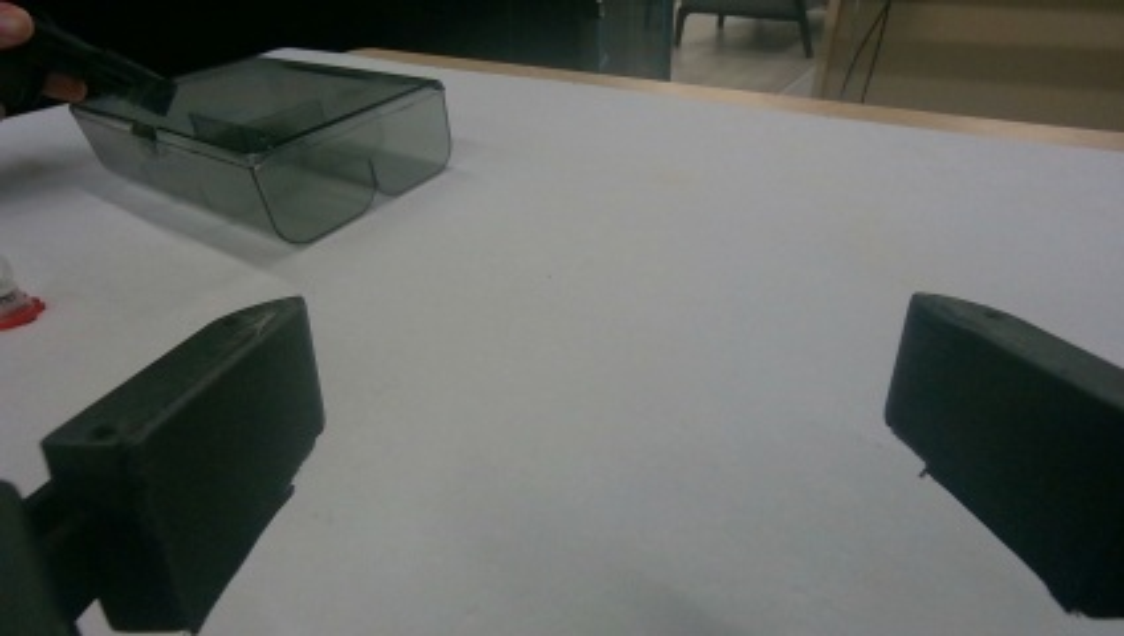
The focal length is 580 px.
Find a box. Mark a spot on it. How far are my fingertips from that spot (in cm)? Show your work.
Where the fingertips would meet: pixel (606, 351), depth ≈ 11.2 cm
Box: pixel (303, 165), depth ≈ 26.6 cm
Ahead = object depth − fingertip depth = 26.6 − 11.2 = 15.4 cm
Right of the fingertips ≈ -12.8 cm
Down from the fingertips ≈ -7.7 cm
Distance = √(ahead² + right² + down²) = √(15.4² + (-12.8)² + (-7.7)²) = 21.5 cm
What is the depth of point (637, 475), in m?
0.159
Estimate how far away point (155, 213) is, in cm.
32.3
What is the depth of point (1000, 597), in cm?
12.5
